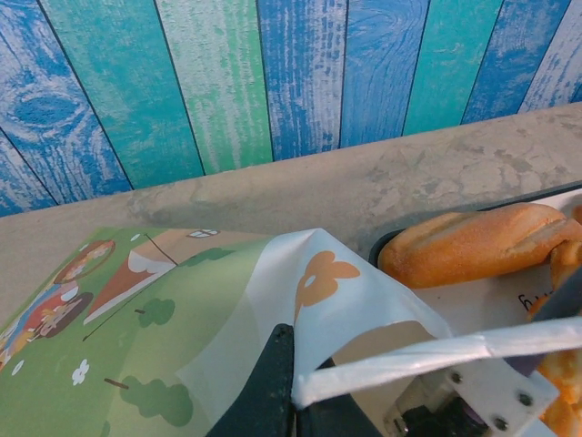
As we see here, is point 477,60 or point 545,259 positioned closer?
point 545,259

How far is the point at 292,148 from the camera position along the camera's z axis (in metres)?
0.482

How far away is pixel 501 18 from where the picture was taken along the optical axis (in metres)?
0.419

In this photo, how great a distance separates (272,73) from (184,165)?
162mm

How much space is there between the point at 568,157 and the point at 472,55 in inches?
7.11

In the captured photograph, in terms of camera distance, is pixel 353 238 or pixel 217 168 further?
pixel 217 168

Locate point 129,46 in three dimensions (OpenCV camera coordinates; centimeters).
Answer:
(-16.0, -16.9, 34.6)

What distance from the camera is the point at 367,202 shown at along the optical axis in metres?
0.415

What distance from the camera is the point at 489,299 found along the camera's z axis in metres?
0.327

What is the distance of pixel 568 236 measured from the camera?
1.032ft

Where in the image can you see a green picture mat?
[109, 355]

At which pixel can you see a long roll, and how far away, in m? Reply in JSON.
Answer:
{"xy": [473, 246], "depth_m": 0.306}

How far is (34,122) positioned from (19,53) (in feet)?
0.239

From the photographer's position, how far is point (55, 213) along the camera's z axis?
0.424 metres

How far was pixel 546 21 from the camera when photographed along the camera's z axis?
1.431 feet

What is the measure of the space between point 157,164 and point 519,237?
0.405 metres

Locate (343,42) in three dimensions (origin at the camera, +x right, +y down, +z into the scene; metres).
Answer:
(0.057, -0.198, 0.395)

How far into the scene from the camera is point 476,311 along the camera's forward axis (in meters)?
0.320

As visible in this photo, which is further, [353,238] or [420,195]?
[420,195]
